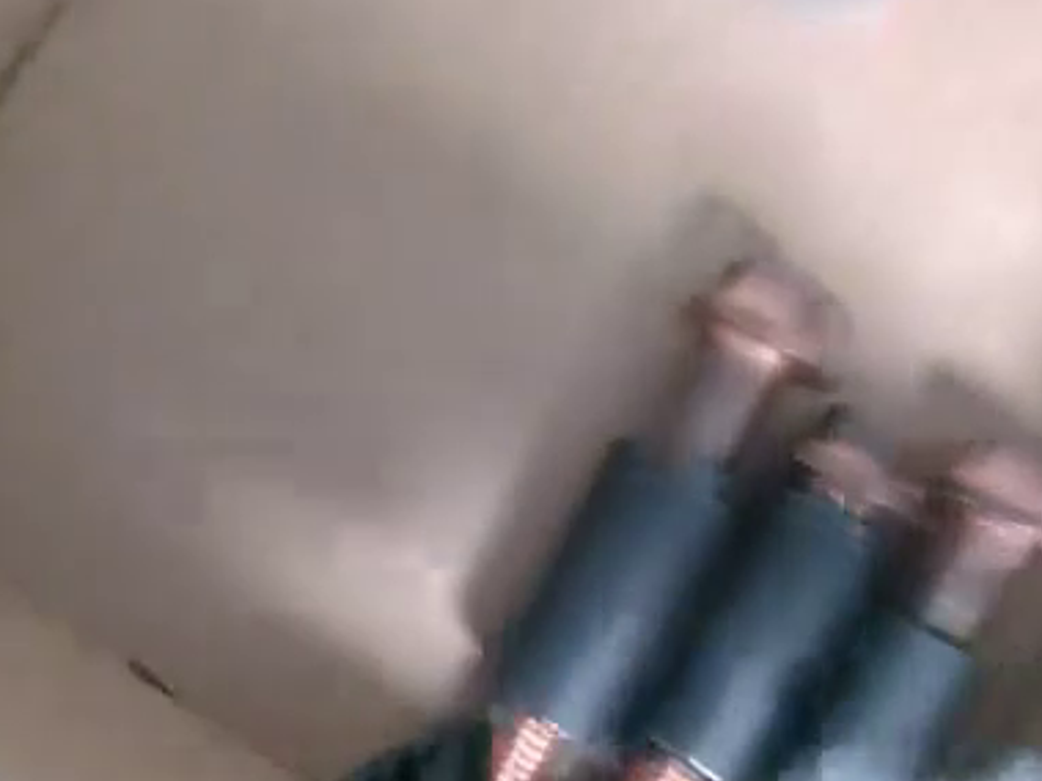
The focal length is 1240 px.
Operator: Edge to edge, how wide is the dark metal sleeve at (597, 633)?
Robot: 19 millimeters
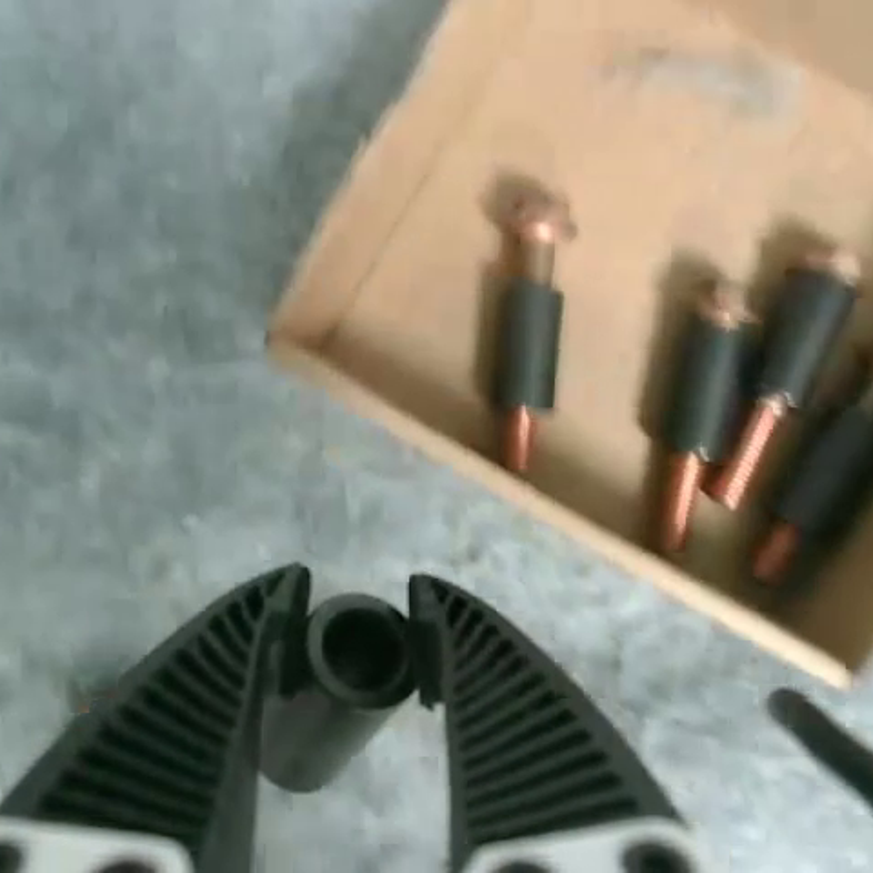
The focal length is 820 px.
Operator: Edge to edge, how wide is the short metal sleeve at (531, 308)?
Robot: 17 millimeters
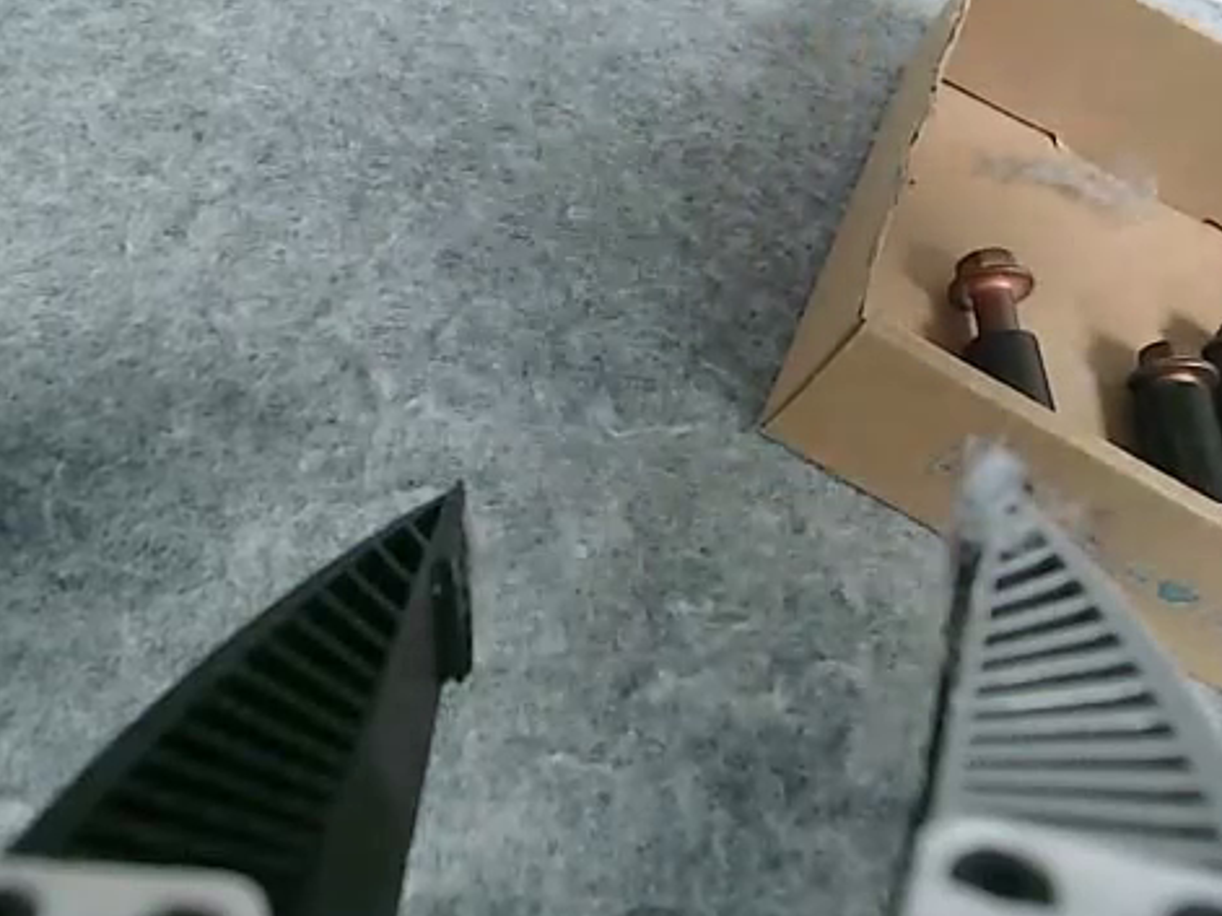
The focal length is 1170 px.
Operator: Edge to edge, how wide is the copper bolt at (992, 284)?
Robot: 19 millimeters
